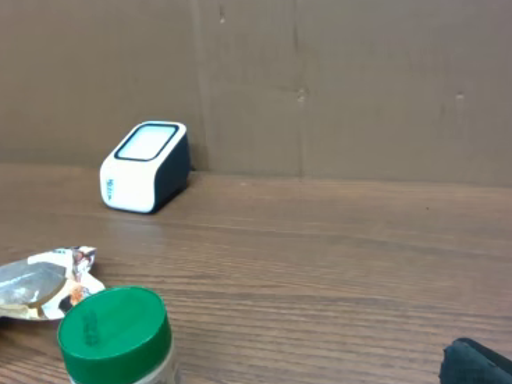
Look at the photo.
Would lining up on the green-lidded jar mean heading right? -> No
From the tips of the fingers, how far forward along the approach axis is the green-lidded jar? -> 13.4 cm
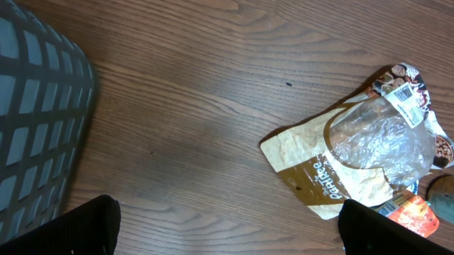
Would lining up on the white barcode label @ x=402, y=98 mean heading right? -> Yes
From the tips of the fingers, how far forward along the approach axis is the white barcode label @ x=402, y=98? -> 19.8 cm
